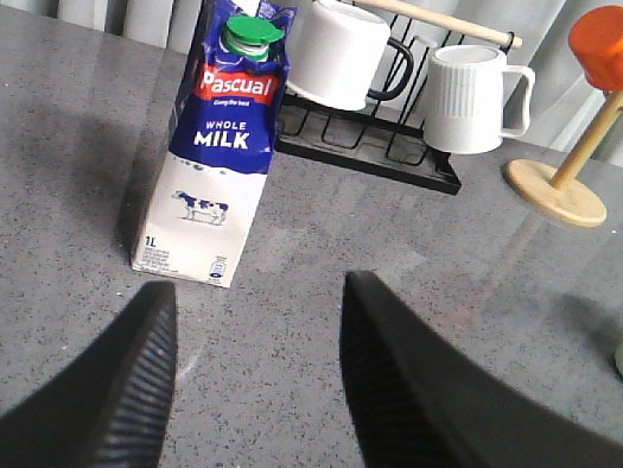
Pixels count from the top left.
Query: How much jaw opening does the cup @ column 463, row 108 require? Report lengths in cm. Reply in plain English.
Result: Around 10.7 cm across.
Query: Along the viewing direction, how far away is the cup @ column 463, row 108? Report lengths in cm. Reply in plain English.
Result: I'd estimate 60.3 cm.
